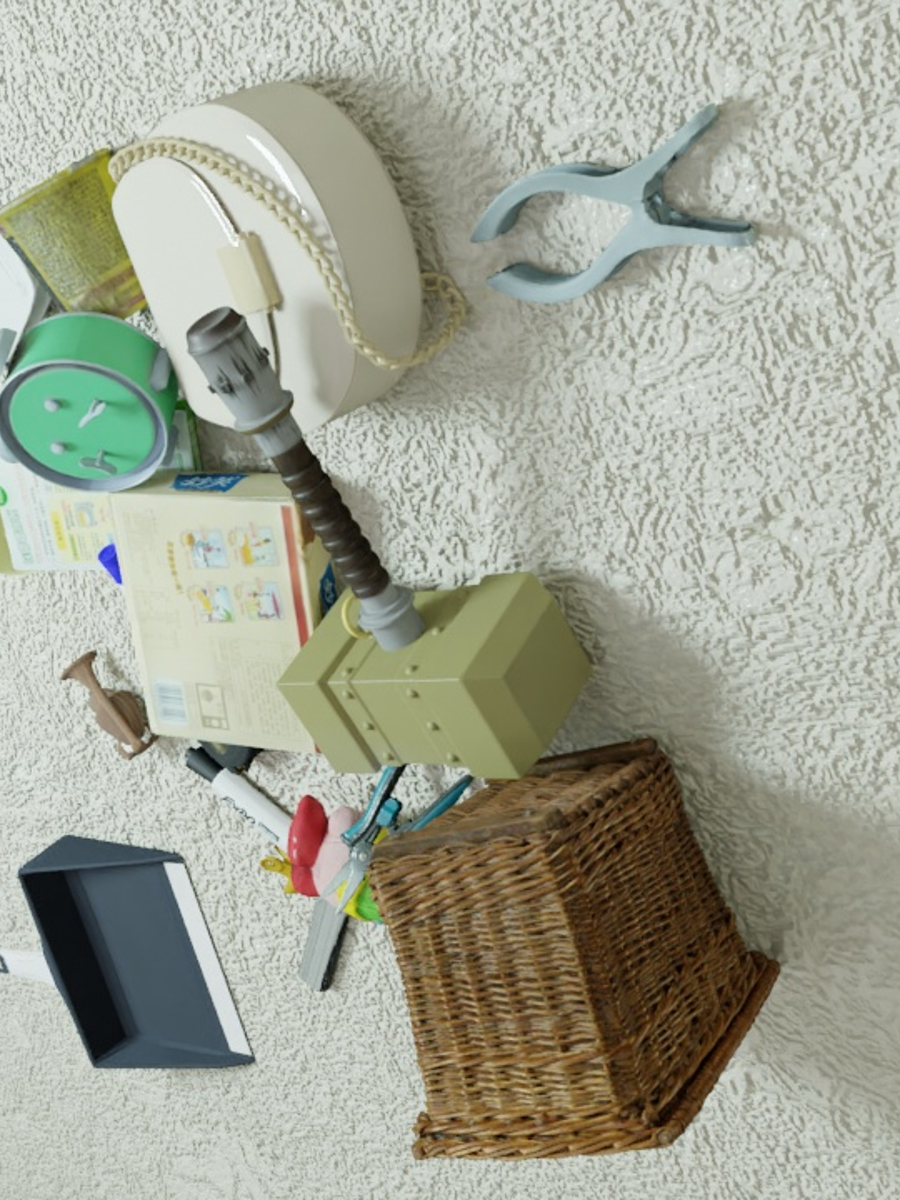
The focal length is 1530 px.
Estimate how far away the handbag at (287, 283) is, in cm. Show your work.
Edges: (204, 102), (332, 420)
Actual size across the view ≈ 21.8 cm
Size in the image = sqrt((332 - 204)^2 + (420 - 102)^2) = 343 px
Depth = focal length * actual size / size in the image = 1530 * 21.8 / 343 = 97.2 cm
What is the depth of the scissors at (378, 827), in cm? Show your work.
Edges: (466, 774), (367, 921)
Actual size across the view ≈ 13.0 cm
Size in the image = sqrt((466 - 367)^2 + (921 - 774)^2) = 177 px
Depth = focal length * actual size / size in the image = 1530 * 13.0 / 177 = 112.4 cm
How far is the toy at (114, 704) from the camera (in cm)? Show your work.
Edges: (77, 658), (147, 749)
Actual size across the view ≈ 10.0 cm
Size in the image = sqrt((147 - 77)^2 + (749 - 658)^2) = 115 px
Depth = focal length * actual size / size in the image = 1530 * 10.0 / 115 = 133.0 cm
